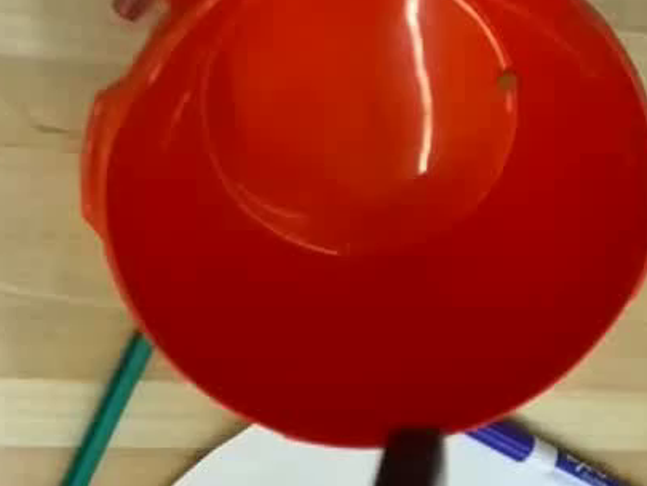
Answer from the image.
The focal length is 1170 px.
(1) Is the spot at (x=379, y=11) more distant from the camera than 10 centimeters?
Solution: Yep
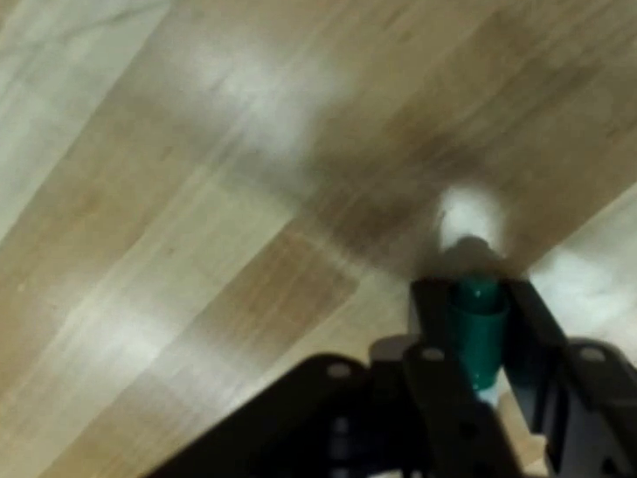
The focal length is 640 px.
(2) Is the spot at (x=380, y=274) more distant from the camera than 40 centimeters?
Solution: Nope
